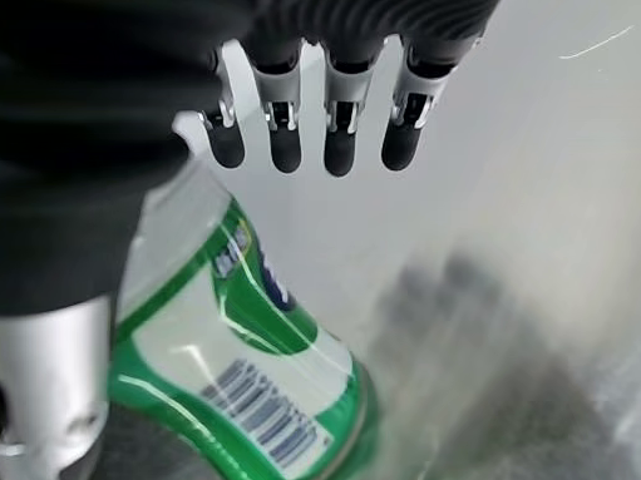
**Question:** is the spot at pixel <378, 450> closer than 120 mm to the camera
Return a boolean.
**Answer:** False

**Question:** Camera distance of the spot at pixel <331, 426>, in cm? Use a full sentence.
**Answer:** From where the picture was taken, the spot at pixel <331, 426> is about 10.3 cm away.

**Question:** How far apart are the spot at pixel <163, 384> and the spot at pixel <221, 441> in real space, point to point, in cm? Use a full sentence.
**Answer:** The distance separating the spot at pixel <163, 384> and the spot at pixel <221, 441> is roughly 2.1 cm.

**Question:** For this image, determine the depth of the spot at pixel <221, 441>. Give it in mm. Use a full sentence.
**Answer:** Along the camera's viewing axis, the spot at pixel <221, 441> is 91 mm out.

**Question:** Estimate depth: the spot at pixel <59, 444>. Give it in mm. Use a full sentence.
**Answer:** The camera is separated from the spot at pixel <59, 444> by 70 mm.

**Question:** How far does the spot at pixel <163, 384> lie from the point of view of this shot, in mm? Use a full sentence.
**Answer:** Along the camera's viewing axis, the spot at pixel <163, 384> is 84 mm out.

